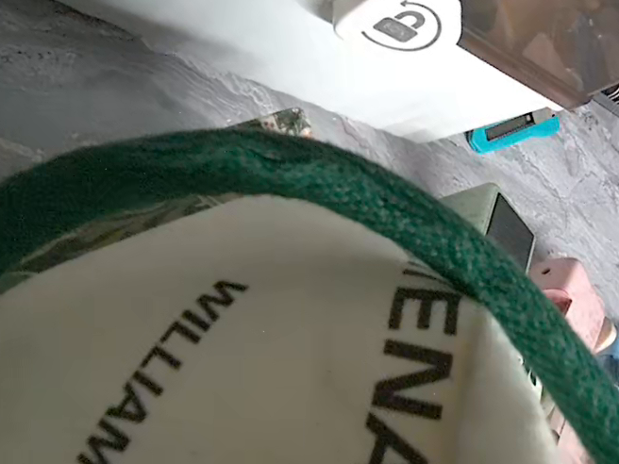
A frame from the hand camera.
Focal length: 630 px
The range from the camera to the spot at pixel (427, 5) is 26.2 cm.
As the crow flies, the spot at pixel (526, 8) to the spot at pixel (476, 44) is 3.5 cm.
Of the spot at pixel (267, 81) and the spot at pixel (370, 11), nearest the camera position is the spot at pixel (370, 11).
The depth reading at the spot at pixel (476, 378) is 10.0 cm.
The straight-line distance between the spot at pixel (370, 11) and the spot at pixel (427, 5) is 2.4 cm.
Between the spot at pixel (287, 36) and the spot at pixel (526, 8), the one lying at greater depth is the spot at pixel (287, 36).
